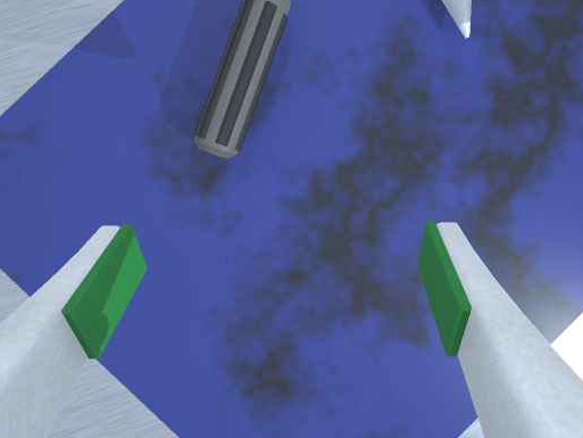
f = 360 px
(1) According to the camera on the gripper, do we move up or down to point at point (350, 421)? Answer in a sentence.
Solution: Nudge it down.
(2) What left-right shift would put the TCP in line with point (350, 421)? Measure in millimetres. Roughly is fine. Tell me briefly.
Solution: Something like 25 millimeters right.
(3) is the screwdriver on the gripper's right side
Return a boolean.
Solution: false
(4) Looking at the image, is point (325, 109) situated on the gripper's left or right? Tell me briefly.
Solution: Should be right.
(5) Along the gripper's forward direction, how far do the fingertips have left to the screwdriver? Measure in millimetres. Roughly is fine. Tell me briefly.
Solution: 91 millimeters from the fingertips.
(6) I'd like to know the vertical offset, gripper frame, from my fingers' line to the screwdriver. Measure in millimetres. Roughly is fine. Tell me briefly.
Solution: 24 millimeters up relative to the gripper axis.
